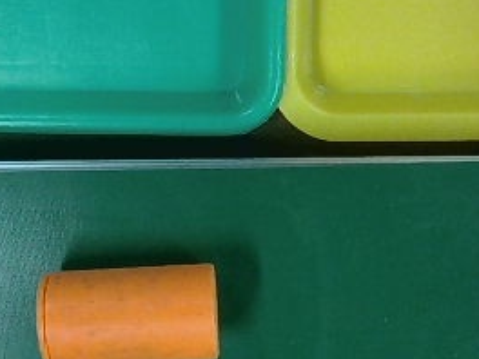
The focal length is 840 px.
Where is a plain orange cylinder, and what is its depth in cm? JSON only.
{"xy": [115, 316], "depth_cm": 38.6}
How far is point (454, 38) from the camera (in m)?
0.454
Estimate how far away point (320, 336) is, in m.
0.421
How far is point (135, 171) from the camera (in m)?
0.405
